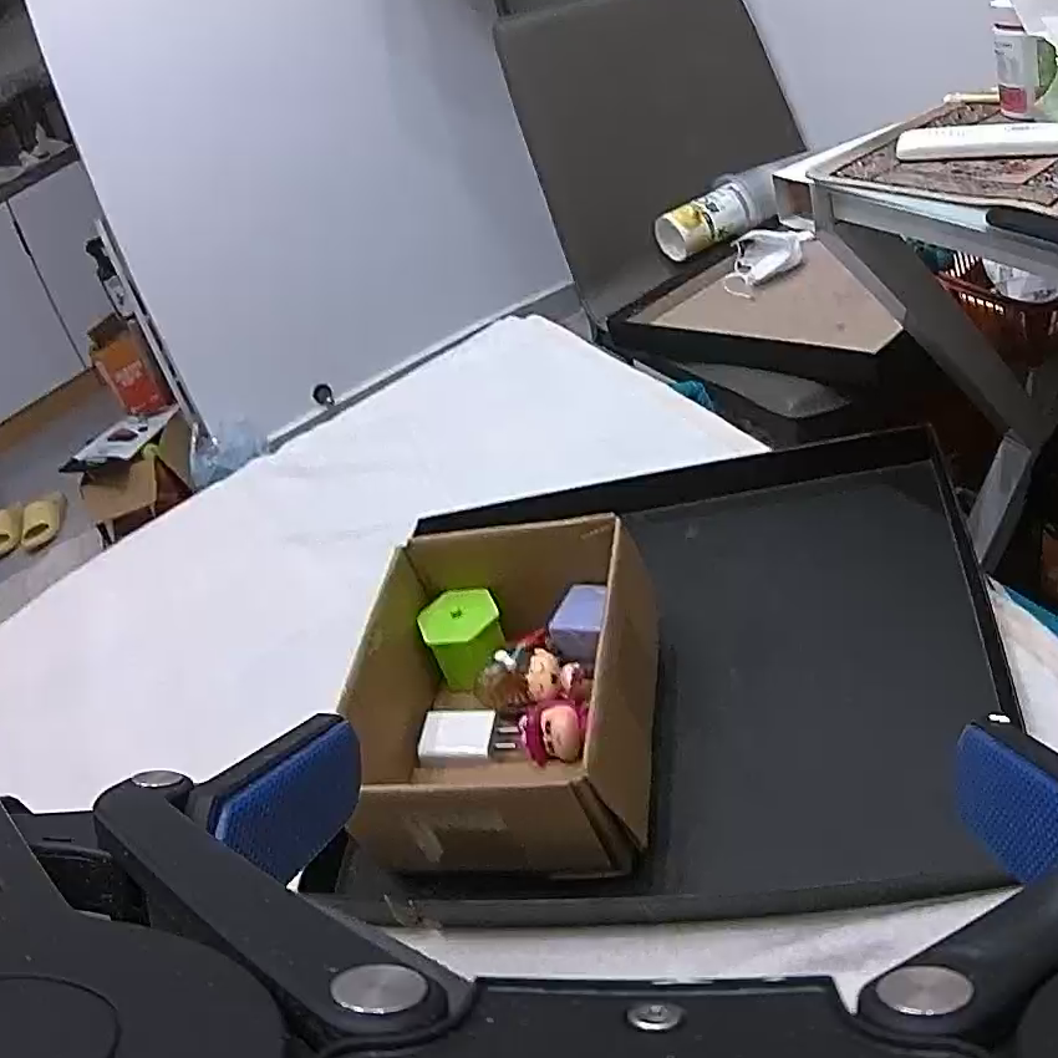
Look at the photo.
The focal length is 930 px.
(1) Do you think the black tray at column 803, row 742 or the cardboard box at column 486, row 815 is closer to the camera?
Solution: cardboard box
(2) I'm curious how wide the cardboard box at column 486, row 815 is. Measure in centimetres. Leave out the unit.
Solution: 18.4
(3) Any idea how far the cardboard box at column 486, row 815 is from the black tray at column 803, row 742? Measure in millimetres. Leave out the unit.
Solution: 199
